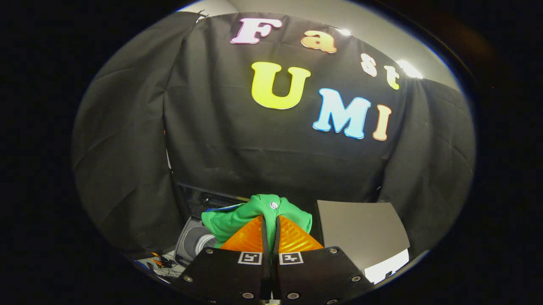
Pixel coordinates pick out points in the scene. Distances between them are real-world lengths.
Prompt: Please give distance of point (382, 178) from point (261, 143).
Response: 1045 millimeters

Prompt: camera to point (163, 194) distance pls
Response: 633 millimeters

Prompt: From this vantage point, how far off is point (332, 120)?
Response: 780 millimeters

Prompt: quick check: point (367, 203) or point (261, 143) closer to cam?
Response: point (367, 203)

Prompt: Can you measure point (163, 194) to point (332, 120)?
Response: 1189 millimeters

